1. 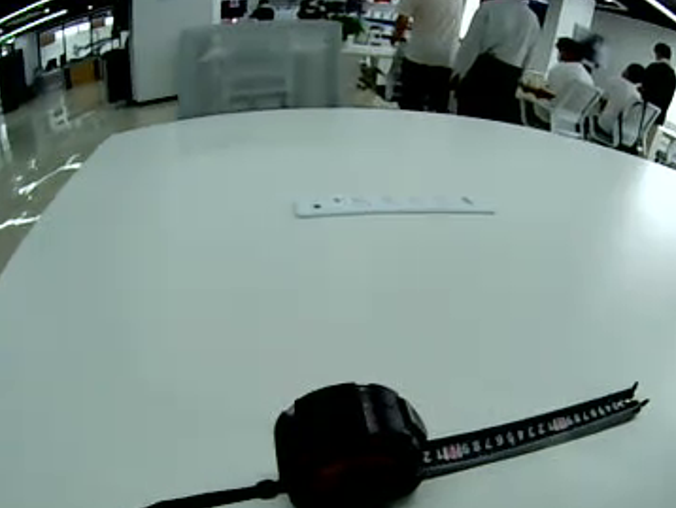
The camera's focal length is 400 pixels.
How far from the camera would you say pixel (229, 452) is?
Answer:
Approx. 24.9 cm.
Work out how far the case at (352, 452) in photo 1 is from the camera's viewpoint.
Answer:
Approx. 18.4 cm.
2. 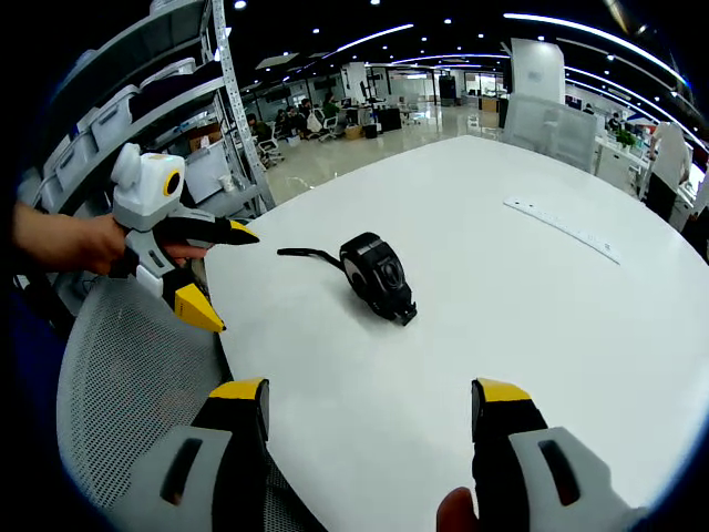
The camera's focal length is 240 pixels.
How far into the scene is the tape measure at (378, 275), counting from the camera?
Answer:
Approx. 25.0 cm.
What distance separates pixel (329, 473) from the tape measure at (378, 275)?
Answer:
Approx. 21.1 cm.
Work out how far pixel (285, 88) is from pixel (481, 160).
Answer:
Approx. 693.3 cm.
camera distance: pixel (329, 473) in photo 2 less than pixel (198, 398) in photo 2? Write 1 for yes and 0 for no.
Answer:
1
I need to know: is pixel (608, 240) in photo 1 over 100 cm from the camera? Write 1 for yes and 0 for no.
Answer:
0
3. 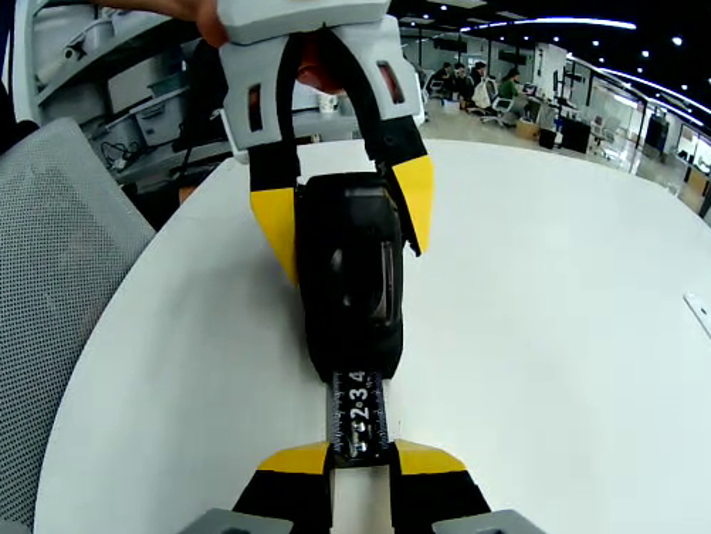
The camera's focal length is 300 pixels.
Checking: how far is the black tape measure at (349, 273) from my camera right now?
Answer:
Approx. 12.3 cm.
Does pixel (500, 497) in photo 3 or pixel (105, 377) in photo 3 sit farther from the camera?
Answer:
Pixel (105, 377) in photo 3.
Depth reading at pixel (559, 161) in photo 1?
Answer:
Approx. 85.6 cm.
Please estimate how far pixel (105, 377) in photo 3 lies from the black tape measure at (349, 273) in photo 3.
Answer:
Approx. 18.7 cm.
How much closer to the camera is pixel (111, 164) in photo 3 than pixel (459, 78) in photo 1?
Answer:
122.3 cm.
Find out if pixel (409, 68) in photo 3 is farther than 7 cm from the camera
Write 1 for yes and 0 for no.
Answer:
1
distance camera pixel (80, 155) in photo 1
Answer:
Approx. 312.1 cm.
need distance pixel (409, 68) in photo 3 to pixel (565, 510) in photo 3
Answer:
Approx. 23.0 cm.
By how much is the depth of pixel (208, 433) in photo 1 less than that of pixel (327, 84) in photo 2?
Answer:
482.5 cm.
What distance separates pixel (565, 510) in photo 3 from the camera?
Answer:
Approx. 7.9 cm.
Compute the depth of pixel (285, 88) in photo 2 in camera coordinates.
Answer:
Approx. 487.3 cm.
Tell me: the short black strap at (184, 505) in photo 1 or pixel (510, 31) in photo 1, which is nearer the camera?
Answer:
The short black strap at (184, 505) in photo 1.
